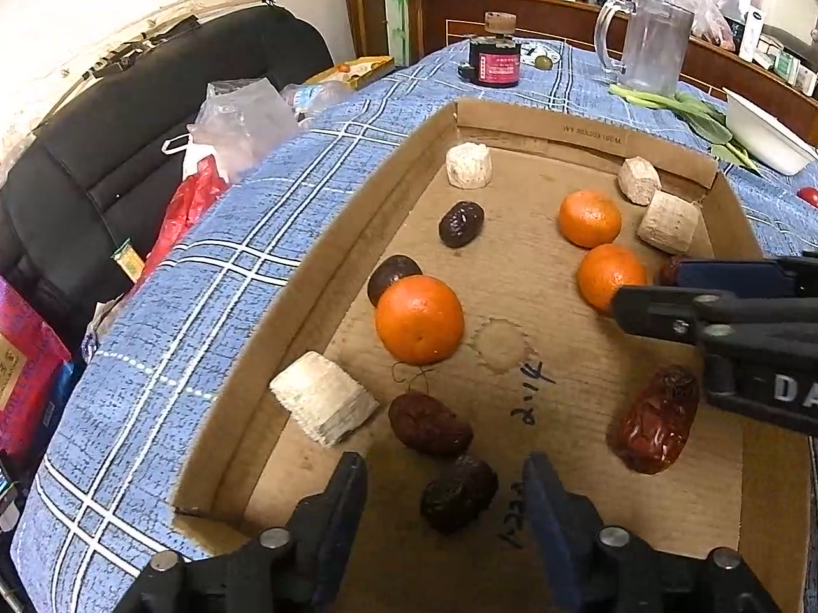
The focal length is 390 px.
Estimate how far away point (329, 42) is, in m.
1.004
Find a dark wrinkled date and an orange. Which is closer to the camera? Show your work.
Dark wrinkled date: pixel (650, 436), depth ≈ 11.6 cm
Orange: pixel (420, 318), depth ≈ 13.8 cm
Compare the depths: 11.6 < 13.8
Closer to the camera: dark wrinkled date
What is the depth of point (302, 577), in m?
0.066
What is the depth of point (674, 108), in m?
0.339
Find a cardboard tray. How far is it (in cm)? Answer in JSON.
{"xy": [466, 600], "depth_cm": 11.0}
